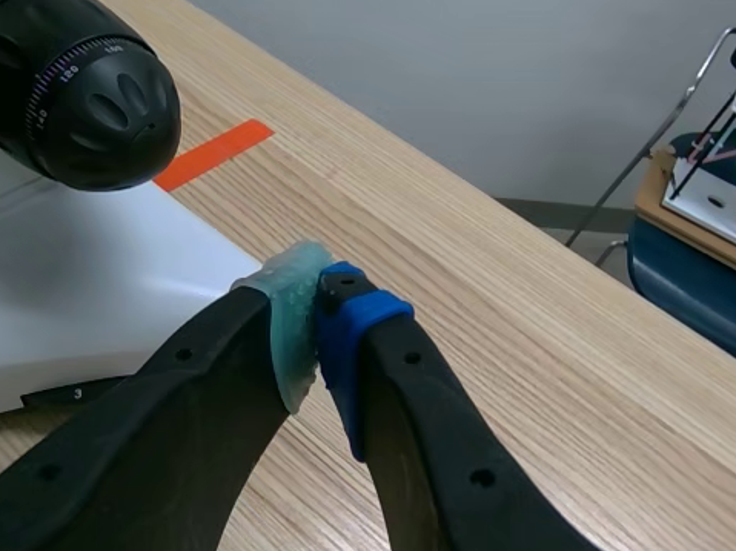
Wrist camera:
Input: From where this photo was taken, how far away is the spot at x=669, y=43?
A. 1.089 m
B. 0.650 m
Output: A
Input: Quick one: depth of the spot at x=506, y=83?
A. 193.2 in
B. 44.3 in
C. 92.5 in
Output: B
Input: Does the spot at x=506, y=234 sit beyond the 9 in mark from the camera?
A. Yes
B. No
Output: A
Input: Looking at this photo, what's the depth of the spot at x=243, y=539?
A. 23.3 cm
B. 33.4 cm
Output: A
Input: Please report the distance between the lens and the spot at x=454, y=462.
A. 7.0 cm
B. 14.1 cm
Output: A
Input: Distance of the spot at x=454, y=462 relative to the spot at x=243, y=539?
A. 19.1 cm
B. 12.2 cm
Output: A
